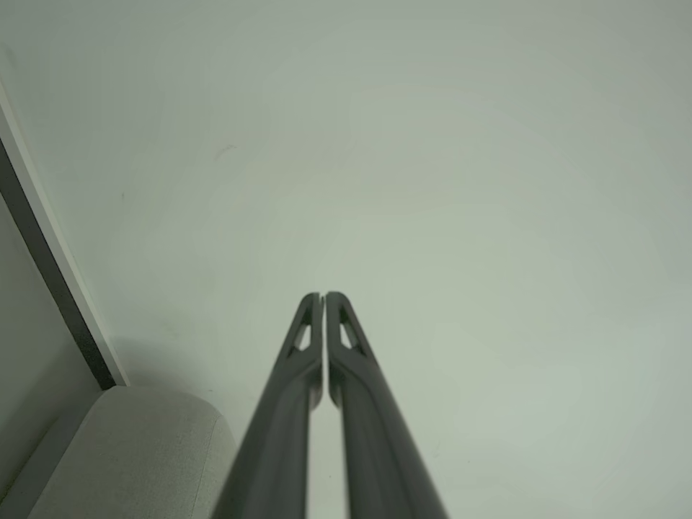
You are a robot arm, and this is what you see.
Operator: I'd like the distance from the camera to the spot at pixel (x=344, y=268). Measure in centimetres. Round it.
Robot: It's about 64 centimetres away.
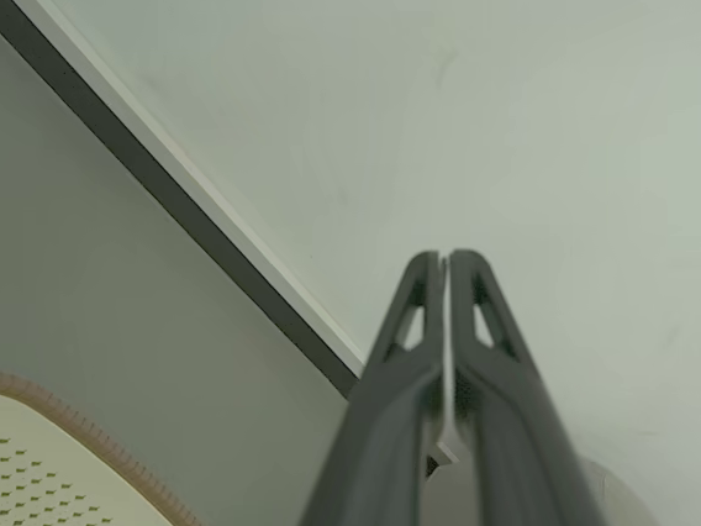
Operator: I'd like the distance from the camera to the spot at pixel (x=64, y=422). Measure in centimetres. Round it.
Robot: It's about 40 centimetres away.
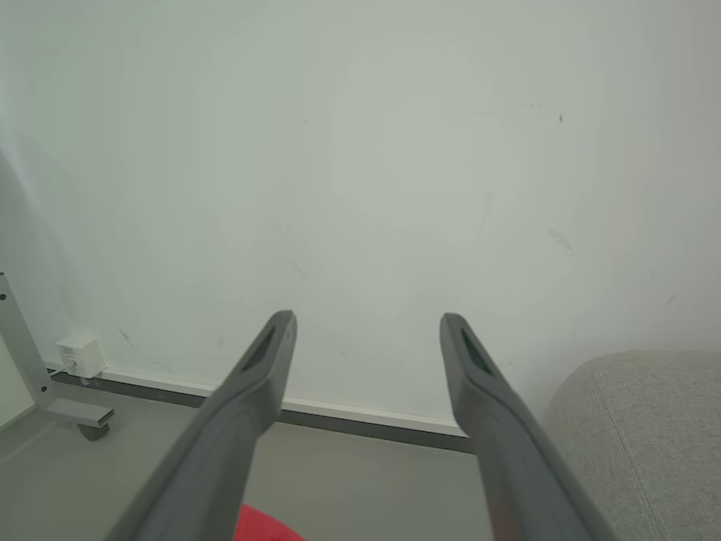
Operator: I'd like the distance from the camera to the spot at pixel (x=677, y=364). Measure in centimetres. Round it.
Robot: It's about 37 centimetres away.
